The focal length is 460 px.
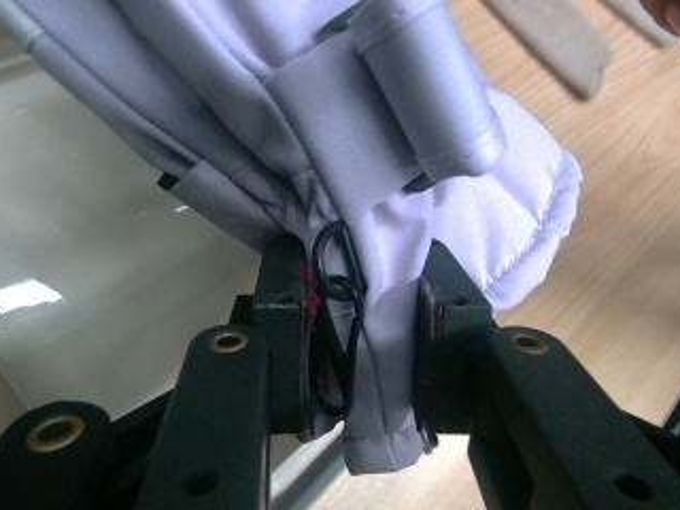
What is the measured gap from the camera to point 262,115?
84 millimetres

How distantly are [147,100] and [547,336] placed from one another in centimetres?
8.6

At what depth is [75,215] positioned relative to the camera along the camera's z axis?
0.215 meters

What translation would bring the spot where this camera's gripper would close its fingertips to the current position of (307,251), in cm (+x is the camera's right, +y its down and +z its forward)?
(-0.8, -0.8, -2.1)

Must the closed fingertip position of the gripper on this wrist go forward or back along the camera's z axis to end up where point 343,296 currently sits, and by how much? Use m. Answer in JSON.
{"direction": "back", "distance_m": 0.027}

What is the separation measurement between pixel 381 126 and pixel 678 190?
423 millimetres

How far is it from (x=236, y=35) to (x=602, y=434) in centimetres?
8.4

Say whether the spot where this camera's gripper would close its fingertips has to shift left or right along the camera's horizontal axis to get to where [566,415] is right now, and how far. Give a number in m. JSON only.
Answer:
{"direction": "right", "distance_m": 0.027}

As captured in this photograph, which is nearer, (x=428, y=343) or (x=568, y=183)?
(x=428, y=343)

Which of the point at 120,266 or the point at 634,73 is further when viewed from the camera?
the point at 634,73

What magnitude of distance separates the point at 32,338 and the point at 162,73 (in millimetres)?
157

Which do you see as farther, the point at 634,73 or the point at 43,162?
the point at 634,73

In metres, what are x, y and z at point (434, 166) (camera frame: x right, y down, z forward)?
(0.016, -0.015, 0.080)

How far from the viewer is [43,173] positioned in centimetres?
21.7

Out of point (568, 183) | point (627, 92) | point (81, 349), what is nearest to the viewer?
point (568, 183)

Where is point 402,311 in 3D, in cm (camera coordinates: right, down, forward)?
(1.2, 1.1, 8.9)

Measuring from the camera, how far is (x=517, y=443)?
0.207 feet

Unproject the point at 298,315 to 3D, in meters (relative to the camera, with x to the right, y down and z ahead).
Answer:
(-0.007, 0.010, 0.076)

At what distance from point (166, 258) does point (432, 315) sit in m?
0.177

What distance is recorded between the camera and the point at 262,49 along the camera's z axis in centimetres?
8.4

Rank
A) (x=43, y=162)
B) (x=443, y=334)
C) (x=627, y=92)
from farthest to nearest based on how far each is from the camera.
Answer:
(x=627, y=92) > (x=43, y=162) > (x=443, y=334)

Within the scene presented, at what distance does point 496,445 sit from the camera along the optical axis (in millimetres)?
74

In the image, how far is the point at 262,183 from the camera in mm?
94

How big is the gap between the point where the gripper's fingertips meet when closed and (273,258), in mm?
29

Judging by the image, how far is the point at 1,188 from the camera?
20.7 cm

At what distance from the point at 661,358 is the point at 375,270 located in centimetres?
32.2

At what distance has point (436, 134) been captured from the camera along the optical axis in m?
0.077
